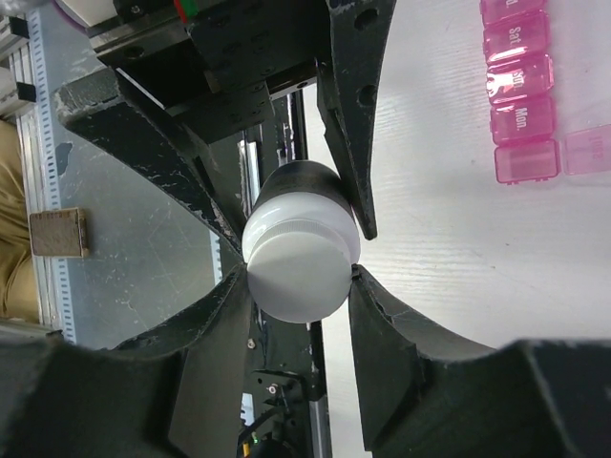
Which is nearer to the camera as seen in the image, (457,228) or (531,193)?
(531,193)

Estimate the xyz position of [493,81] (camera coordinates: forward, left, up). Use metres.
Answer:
(0.263, -0.134, 0.106)

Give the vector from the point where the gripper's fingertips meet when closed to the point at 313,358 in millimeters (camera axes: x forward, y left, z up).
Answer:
(233, -10, -115)

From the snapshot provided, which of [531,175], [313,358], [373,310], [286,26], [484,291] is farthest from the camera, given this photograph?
[313,358]

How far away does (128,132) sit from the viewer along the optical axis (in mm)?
113

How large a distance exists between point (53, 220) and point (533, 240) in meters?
0.663

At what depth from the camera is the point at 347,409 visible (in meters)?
0.370

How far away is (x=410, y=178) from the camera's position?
32.0 centimetres

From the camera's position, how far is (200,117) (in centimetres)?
15.8

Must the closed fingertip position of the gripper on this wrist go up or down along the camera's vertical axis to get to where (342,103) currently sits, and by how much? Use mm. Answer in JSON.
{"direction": "up", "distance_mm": 63}

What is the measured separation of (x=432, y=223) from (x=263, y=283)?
0.218 metres

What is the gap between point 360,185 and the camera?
0.533 feet

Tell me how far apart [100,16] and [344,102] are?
0.261ft

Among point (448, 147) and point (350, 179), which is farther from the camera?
point (448, 147)

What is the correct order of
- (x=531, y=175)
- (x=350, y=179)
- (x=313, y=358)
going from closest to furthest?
1. (x=350, y=179)
2. (x=531, y=175)
3. (x=313, y=358)

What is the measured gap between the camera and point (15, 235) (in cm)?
75.6

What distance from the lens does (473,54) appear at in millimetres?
287

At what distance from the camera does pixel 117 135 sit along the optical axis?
11.3cm

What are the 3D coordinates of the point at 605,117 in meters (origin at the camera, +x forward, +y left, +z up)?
(0.250, -0.203, 0.076)

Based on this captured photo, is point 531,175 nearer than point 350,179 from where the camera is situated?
No

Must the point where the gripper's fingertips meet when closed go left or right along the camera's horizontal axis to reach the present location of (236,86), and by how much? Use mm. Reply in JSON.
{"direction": "left", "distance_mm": 24}

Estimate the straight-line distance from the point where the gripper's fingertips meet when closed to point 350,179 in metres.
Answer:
0.047

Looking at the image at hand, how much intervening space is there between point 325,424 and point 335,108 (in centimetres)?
34.7

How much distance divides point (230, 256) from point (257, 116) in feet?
0.873

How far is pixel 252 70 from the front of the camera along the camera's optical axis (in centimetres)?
13.4

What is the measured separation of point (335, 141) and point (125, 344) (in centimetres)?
12.2

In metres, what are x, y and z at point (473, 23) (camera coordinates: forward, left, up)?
(0.286, -0.130, 0.160)
